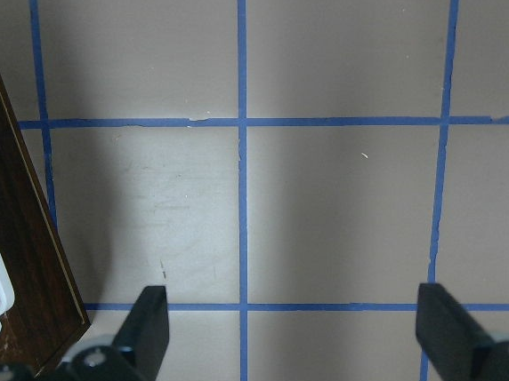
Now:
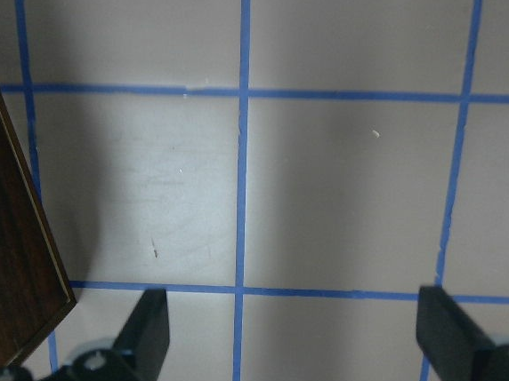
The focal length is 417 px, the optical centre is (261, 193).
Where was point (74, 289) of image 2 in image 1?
[88, 311]
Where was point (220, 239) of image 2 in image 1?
[224, 258]
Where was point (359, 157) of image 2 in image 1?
[350, 178]
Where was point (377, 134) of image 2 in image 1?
[366, 156]
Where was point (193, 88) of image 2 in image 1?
[196, 120]
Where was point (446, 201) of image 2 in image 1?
[433, 215]
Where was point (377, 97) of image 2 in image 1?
[365, 122]
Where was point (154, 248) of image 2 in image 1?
[163, 269]
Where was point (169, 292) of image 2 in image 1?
[178, 311]
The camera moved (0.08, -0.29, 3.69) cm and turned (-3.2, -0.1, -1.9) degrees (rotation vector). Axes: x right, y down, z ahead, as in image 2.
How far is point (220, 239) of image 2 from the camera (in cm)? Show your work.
Match in image 1: (224, 258)
Lens distortion: small
With the camera's turn undone = (224, 258) rotated by (3.2, 0.1, 1.9) degrees = (223, 233)
Parallax in y = 233 - 239 = -6 px, too small to triangulate
Depth ≈ 49.4 cm
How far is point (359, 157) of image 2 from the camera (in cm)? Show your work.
Match in image 1: (350, 178)
Lens distortion: small
With the camera's turn undone = (350, 178) rotated by (3.2, 0.1, 1.9) degrees = (352, 158)
Parallax in x = 352 - 359 = -7 px, too small to triangulate
Depth ≈ 46.5 cm
